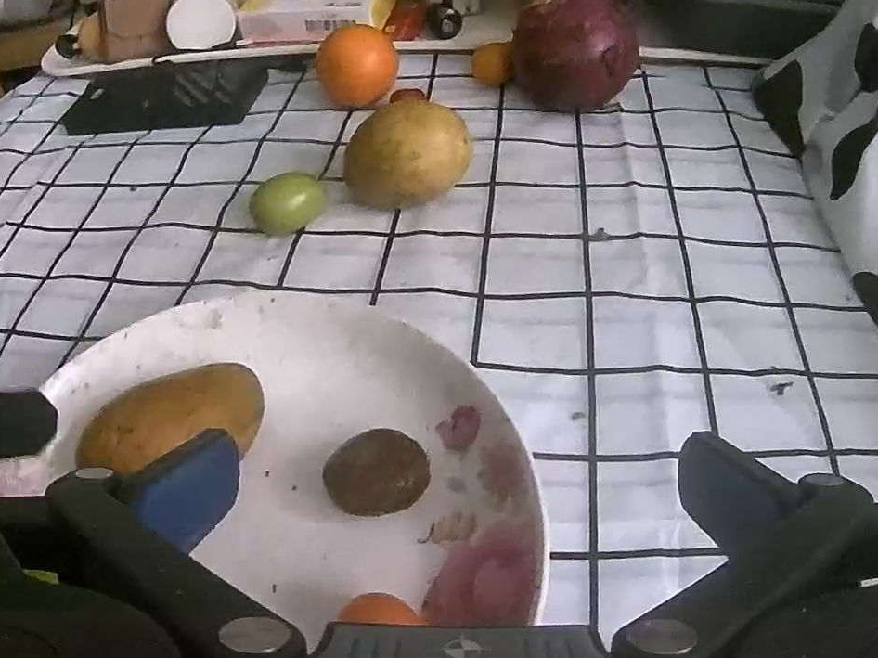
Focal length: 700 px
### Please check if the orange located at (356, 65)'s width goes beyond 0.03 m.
Yep

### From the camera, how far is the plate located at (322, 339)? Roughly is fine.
Roughly 26 cm

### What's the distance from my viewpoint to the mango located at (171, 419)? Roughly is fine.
Roughly 21 cm

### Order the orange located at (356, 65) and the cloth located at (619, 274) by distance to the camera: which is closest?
The cloth

